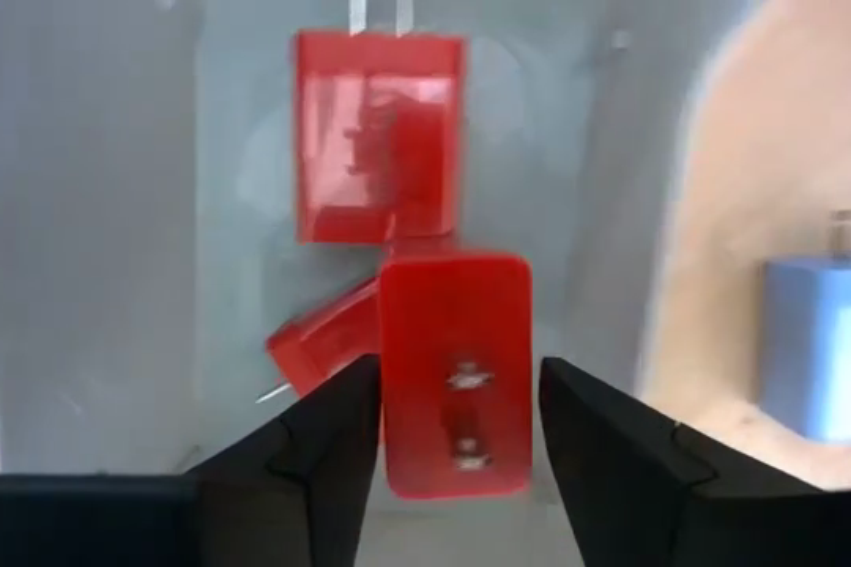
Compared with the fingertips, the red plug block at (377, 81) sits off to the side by 19 millimeters left.
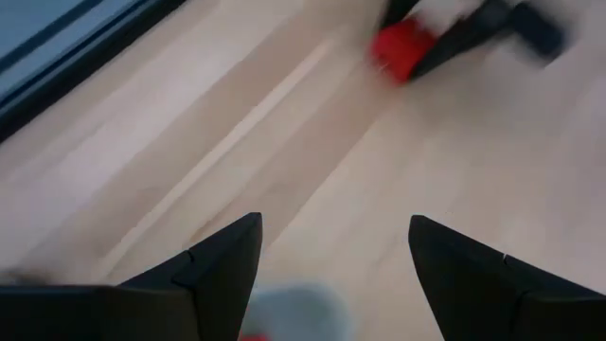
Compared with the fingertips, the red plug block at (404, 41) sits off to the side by 79 millimeters right.
